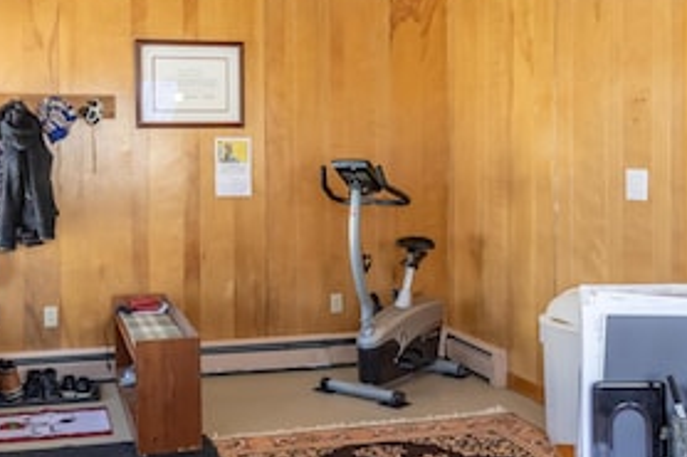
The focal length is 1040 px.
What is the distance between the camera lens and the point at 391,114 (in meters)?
7.27

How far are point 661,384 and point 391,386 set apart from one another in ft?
14.5

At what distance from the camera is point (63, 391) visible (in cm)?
622

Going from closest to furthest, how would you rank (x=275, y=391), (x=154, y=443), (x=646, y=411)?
(x=646, y=411), (x=154, y=443), (x=275, y=391)

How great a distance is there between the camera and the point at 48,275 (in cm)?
664

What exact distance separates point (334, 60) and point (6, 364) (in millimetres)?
2915

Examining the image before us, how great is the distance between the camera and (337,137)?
7177 mm

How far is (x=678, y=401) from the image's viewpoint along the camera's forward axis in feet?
6.38

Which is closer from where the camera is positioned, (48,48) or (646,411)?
(646,411)

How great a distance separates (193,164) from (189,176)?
0.09 m

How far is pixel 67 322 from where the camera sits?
6.69 meters

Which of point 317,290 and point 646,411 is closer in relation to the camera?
point 646,411

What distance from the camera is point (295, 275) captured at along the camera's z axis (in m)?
7.10

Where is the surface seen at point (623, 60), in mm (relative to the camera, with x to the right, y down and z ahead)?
(1337, -798, 4968)

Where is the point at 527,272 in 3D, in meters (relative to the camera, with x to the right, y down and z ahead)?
(1.09, 0.26, 6.09)

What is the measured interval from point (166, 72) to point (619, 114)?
3.10 meters

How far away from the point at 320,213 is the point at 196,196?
2.79 feet

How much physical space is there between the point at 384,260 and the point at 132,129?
192 cm

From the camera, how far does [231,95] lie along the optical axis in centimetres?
696

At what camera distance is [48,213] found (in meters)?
6.39

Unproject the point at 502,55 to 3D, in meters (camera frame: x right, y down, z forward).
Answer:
(0.97, -1.05, 6.38)

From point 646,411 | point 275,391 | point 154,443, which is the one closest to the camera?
point 646,411

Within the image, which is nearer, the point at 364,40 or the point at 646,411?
the point at 646,411
